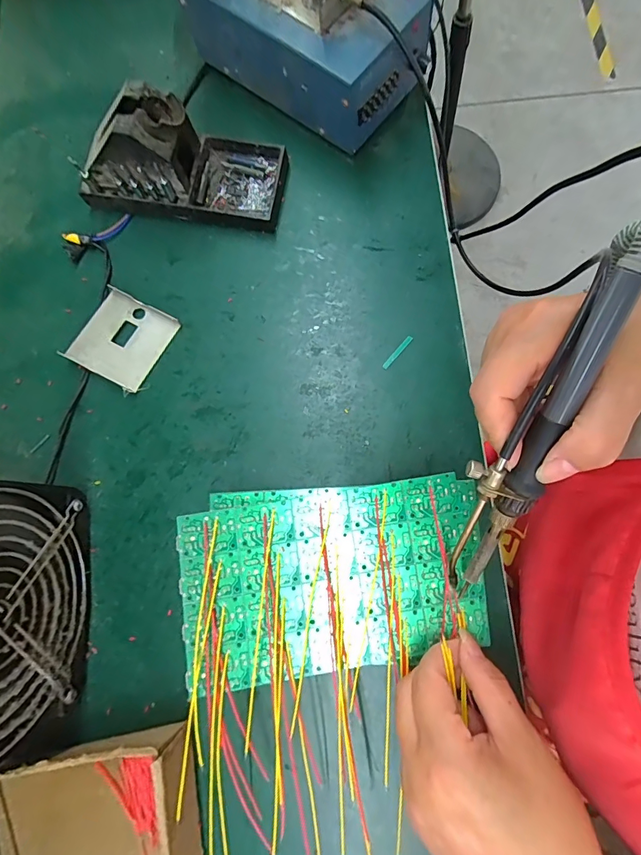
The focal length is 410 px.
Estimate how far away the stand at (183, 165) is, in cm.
33.4
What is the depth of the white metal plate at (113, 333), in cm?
33.3
